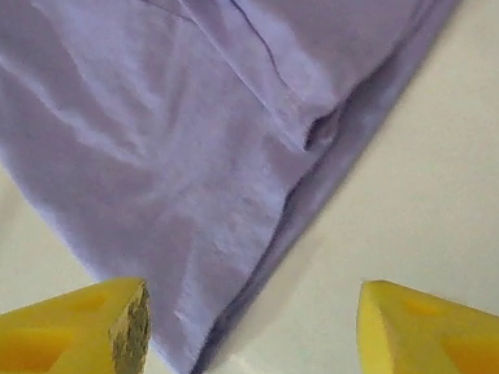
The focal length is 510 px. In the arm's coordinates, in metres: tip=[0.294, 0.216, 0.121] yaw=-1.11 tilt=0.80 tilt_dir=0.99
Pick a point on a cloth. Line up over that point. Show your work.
Cloth: at (178, 9)
Spot straight below the gripper: (387, 265)
Gap right in the picture ≈ -0.096 m
Gap up in the picture ≈ 0.118 m
Picture right, in the arm's axes = (cos(yaw), sin(yaw)) = (cos(-1.11), sin(-1.11)) = (0.445, -0.896)
Picture up, in the arm's axes = (-sin(yaw), cos(yaw)) = (0.896, 0.445)
Move = gap right × picture right + gap up × picture up = -0.096 × (0.445, -0.896) + 0.118 × (0.896, 0.445) = (0.063, 0.139) m
New position = tip + move = (0.294, 0.216) + (0.063, 0.139) = (0.357, 0.355) m
Length of the move = √(0.063² + 0.139²) = 0.153 m
Lined up already (within 0.02 m)? 0.153 ≥ 0.02, so no
